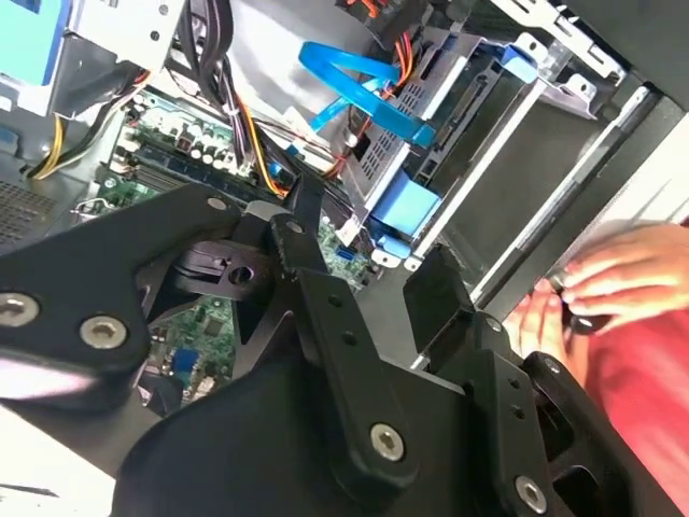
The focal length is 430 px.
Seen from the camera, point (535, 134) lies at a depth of 278 mm.
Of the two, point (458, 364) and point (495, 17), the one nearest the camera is point (458, 364).
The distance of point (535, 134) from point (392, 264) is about 135 mm.
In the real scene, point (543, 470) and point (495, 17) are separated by 205 mm, point to point.
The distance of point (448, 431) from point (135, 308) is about 59 mm.
